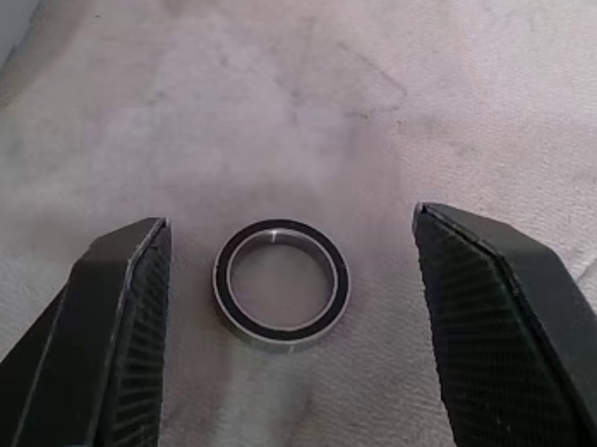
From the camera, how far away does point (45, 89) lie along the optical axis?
117 millimetres

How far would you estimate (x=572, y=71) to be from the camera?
130mm

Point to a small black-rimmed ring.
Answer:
(282, 283)

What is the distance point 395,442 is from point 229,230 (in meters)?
0.04

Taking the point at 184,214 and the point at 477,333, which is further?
the point at 184,214

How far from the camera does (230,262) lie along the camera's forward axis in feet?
0.34

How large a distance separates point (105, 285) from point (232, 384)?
0.03 metres

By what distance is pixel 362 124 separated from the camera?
0.394ft

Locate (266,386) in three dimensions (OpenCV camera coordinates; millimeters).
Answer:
(-4, 23, 97)

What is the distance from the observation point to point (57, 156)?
0.363 ft

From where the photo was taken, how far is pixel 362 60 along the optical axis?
4.99 inches

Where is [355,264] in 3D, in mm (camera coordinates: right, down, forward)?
(9, 6, 107)

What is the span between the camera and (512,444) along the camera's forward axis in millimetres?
69

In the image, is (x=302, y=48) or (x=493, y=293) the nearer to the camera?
(x=493, y=293)

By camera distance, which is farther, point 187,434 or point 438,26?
point 438,26

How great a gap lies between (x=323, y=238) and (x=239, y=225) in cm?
1.3

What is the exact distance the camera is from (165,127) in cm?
11.5
